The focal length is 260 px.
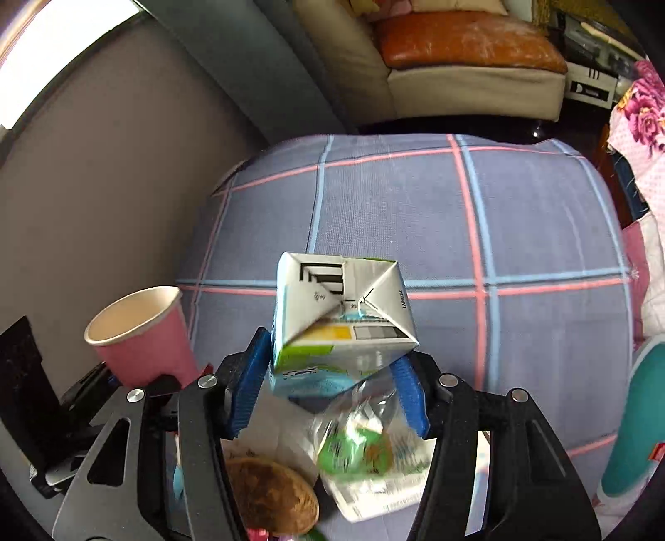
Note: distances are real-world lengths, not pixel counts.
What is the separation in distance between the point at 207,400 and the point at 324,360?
44 mm

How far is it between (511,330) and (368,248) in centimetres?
15.0

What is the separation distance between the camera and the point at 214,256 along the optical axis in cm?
33.3

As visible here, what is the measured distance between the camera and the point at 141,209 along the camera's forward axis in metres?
0.385

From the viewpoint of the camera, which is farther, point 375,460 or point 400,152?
point 400,152

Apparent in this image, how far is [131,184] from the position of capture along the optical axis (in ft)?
1.171

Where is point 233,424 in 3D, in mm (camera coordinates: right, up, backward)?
(-29, -47, -63)

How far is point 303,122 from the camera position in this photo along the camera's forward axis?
0.634m

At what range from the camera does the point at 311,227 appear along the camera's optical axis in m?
0.279

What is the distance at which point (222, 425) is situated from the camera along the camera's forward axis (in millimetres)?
60

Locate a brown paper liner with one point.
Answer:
(270, 495)

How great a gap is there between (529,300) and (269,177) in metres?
0.347

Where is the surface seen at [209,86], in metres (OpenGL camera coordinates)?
(-0.299, 0.457, -0.473)

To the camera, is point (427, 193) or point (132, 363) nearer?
point (132, 363)

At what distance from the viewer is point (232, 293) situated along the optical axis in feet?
0.961

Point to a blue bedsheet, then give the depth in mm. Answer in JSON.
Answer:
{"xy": [540, 229], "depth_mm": 174}

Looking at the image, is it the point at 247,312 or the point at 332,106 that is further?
the point at 332,106

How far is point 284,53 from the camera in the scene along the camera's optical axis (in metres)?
0.462

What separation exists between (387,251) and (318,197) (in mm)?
111
